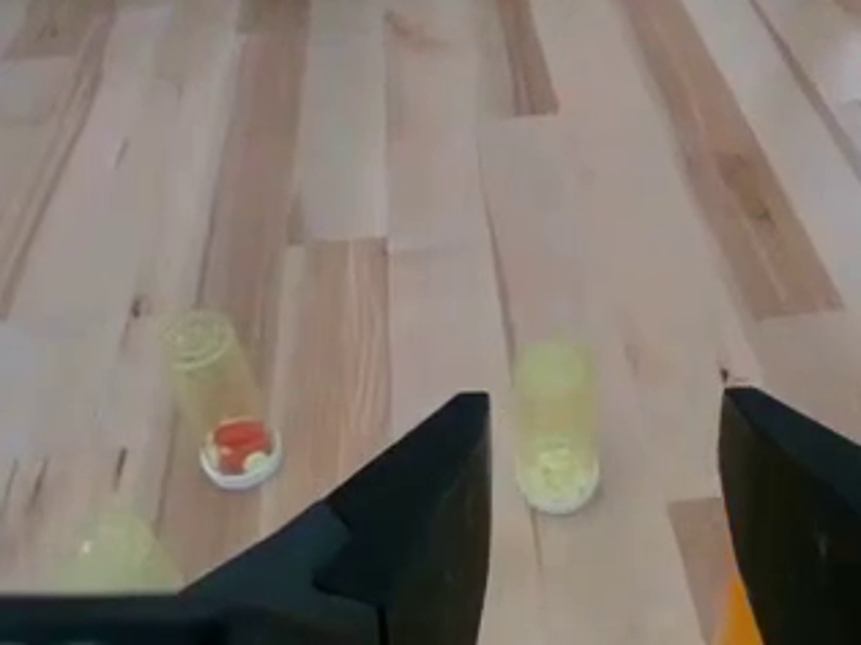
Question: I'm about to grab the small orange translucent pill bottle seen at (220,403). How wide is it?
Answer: 0.023 m

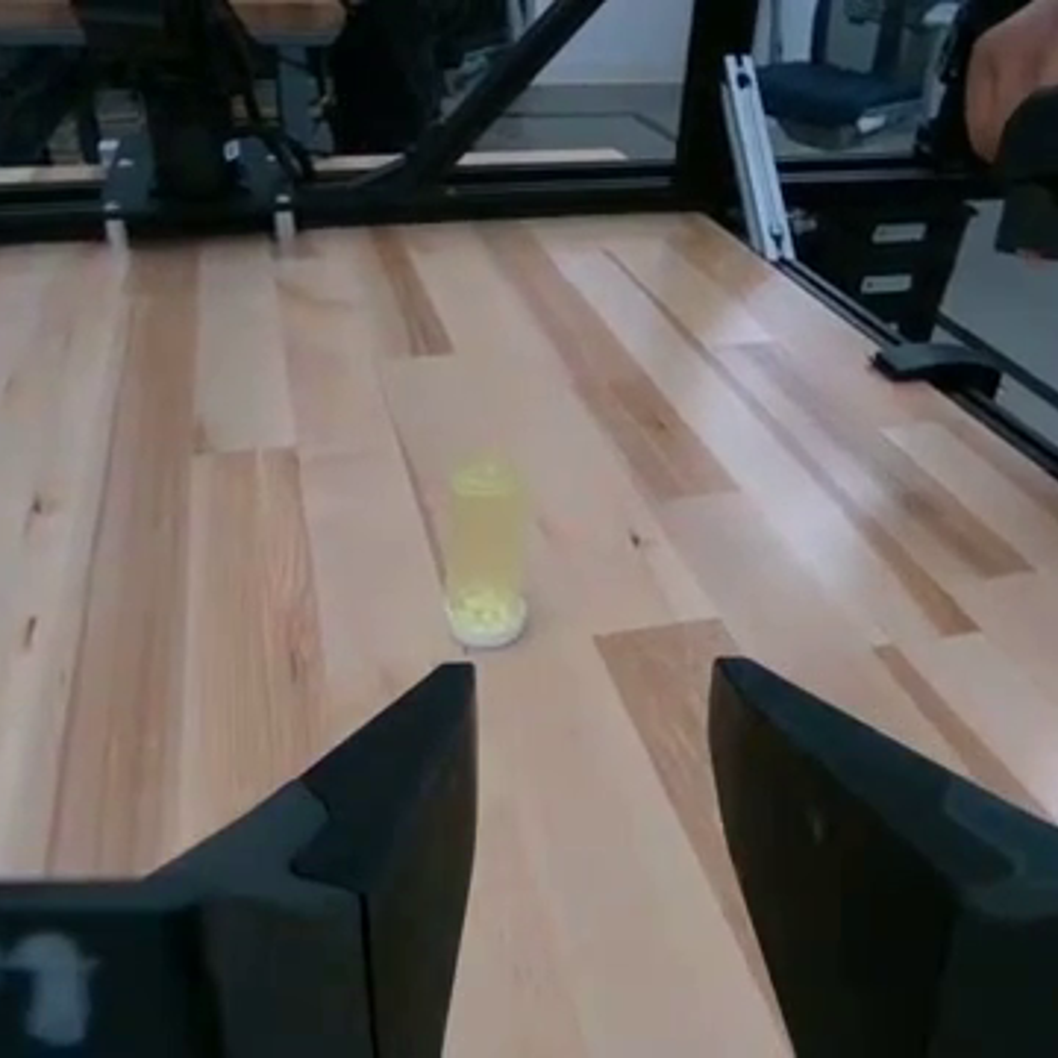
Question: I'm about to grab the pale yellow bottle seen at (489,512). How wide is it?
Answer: 0.025 m

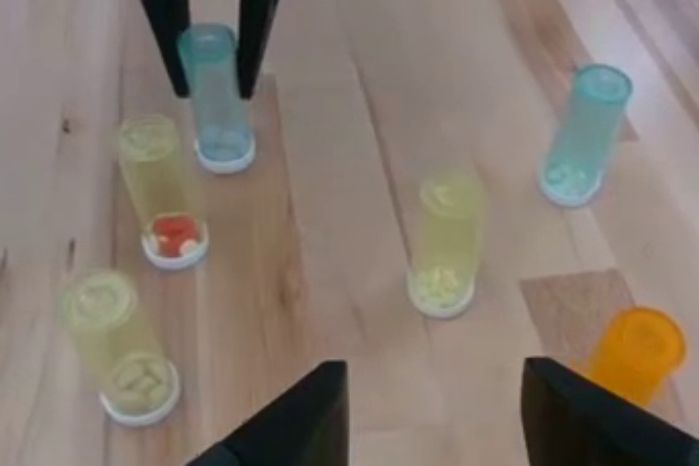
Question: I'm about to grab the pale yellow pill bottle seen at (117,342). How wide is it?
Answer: 0.021 m

